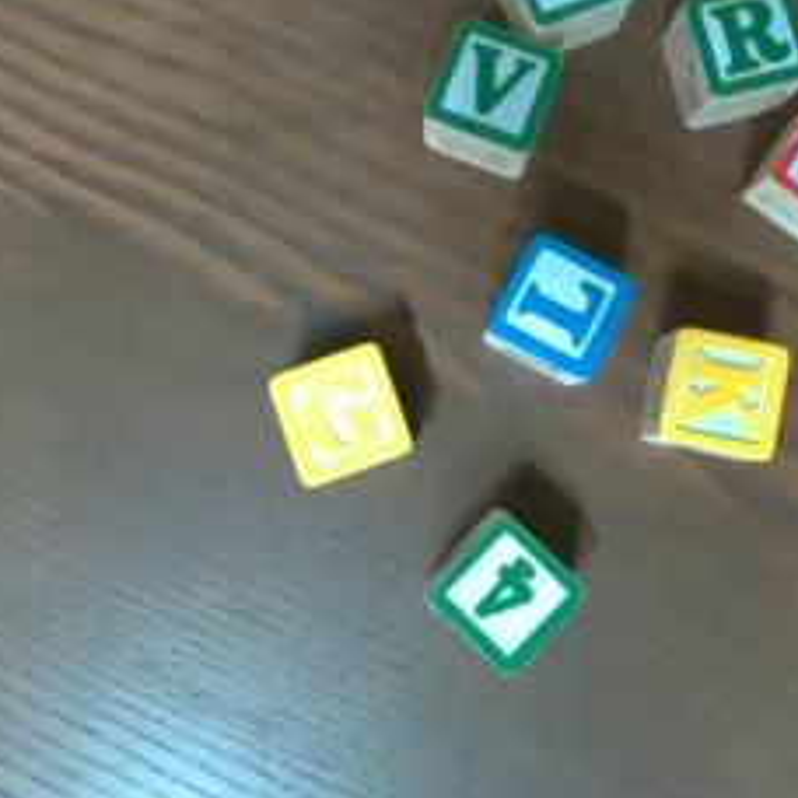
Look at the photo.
<question>width of the blue cube seen at (568, 295)? I need it in m. Round it.</question>
<answer>roughly 0.03 m</answer>
<question>The blue cube seen at (568, 295) and the yellow cube seen at (334, 397): distance? I need it in m. Round it.</question>
<answer>Just about 0.07 m.</answer>
<question>Jaw opening for the yellow cube seen at (334, 397)? I need it in m. Round it.</question>
<answer>Looks like 0.03 m.</answer>
